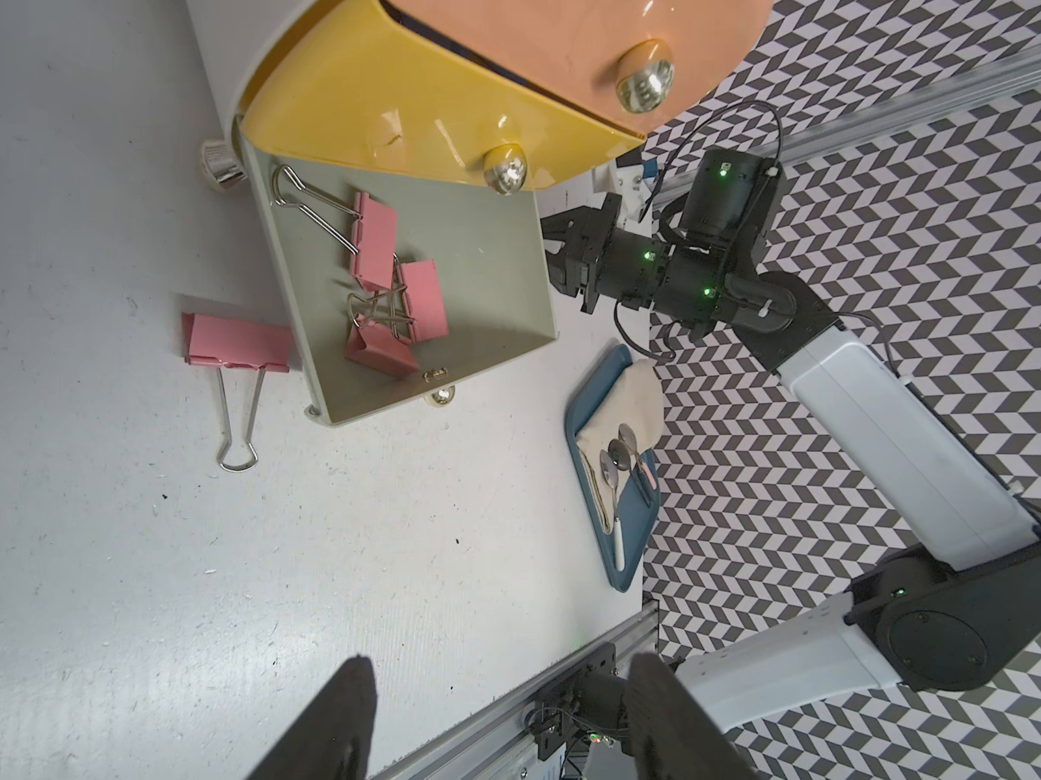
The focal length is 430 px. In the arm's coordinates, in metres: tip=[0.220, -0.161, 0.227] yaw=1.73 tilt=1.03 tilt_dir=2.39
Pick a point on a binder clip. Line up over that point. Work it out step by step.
Binder clip: at (224, 342)
Where the gripper would land: (479, 664)
Offset right in the picture ≈ 0.024 m (measured parallel to the ground, though from here the point appears left of the landing spot)
Offset up in the picture ≈ 0.101 m
Picture right, in the arm's axes = (cos(yaw), sin(yaw)) = (cos(1.73), sin(1.73)) = (-0.159, 0.987)
Picture up, in the arm's axes = (-sin(yaw), cos(yaw)) = (-0.987, -0.159)
Move = offset right · picture right + offset up · picture up = 0.024 · (-0.159, 0.987) + 0.101 · (-0.987, -0.159) = (-0.104, 0.008) m
New position = tip + move = (0.220, -0.161) + (-0.104, 0.008) = (0.116, -0.153) m
Distance to move = √((-0.104)² + 0.008²) = 0.104 m
Lined up before moving (within 0.02 m)? 0.104 ≥ 0.02, so no
